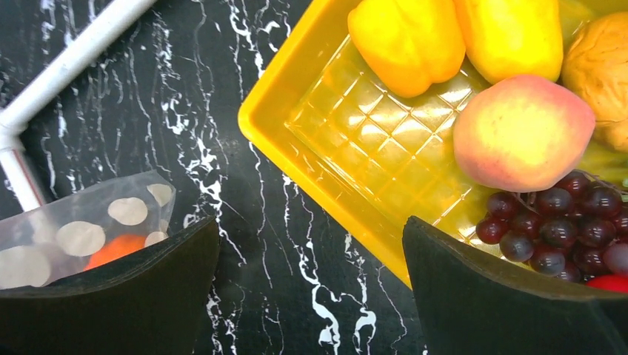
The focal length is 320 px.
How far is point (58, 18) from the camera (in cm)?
40.4
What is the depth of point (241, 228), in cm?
35.0
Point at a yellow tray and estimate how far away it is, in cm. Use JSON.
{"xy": [348, 141], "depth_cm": 30.0}
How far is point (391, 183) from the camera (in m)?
0.291
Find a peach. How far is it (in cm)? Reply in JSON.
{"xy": [522, 134], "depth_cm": 18.4}
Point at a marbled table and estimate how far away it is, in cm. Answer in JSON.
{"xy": [184, 96], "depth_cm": 35.6}
